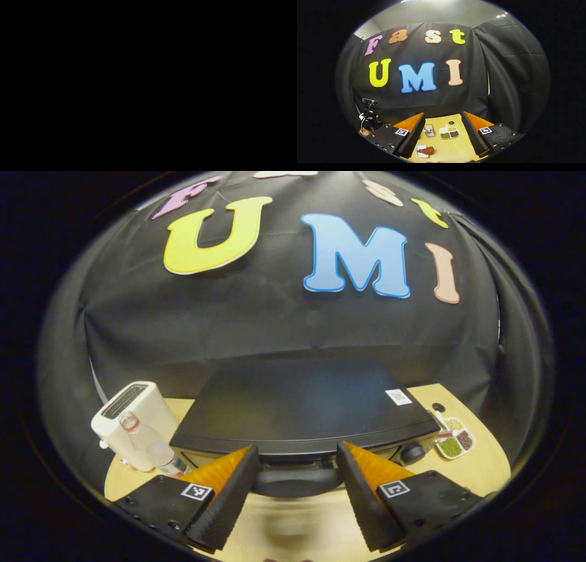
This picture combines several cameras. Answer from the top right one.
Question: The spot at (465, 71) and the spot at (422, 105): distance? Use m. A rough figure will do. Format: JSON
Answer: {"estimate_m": 0.59}

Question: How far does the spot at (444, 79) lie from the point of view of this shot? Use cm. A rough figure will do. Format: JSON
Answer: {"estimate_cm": 70}

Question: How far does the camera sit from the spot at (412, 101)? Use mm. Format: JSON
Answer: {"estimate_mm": 648}

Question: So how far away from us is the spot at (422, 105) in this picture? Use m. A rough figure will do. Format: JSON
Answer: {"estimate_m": 0.67}

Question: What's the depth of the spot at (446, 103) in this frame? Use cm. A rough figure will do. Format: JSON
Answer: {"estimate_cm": 72}

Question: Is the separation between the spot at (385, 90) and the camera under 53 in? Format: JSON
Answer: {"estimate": true}

